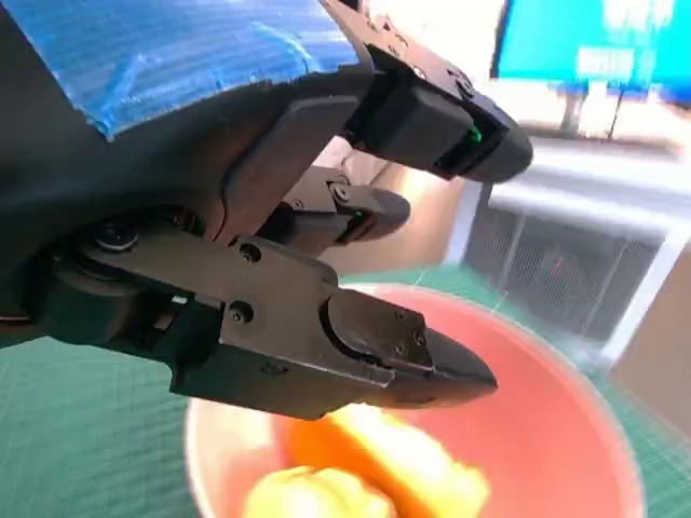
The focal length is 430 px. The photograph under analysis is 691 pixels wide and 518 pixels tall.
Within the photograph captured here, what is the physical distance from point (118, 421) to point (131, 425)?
1.0 cm

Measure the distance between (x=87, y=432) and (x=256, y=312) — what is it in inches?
10.66

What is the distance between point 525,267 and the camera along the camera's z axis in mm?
982

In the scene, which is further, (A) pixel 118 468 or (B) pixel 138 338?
(A) pixel 118 468

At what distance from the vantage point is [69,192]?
52 mm

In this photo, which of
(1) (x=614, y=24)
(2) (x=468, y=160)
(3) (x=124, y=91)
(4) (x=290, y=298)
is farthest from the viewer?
(1) (x=614, y=24)

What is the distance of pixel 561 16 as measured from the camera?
2.666 feet

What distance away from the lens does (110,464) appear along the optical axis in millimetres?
252

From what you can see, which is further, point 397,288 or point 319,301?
point 397,288

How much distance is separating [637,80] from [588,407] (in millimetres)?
945

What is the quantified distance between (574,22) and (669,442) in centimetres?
81.8

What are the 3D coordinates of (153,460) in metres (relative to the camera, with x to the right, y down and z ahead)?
(-0.117, 0.122, 0.258)

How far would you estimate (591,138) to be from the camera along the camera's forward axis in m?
0.92

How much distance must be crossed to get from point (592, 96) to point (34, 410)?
1.07 metres

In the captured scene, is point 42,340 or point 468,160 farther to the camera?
point 42,340

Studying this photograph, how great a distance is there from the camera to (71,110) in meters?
0.05

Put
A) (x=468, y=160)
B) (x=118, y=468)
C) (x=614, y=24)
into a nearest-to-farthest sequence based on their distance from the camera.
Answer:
(x=468, y=160)
(x=118, y=468)
(x=614, y=24)

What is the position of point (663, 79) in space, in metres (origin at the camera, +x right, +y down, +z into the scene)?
(0.666, -0.381, 0.874)

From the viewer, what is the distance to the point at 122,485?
0.24m

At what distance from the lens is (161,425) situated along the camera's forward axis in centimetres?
27.9

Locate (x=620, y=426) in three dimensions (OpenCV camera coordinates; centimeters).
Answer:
(20.6, 12.3, 31.3)

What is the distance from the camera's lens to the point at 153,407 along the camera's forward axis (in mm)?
292
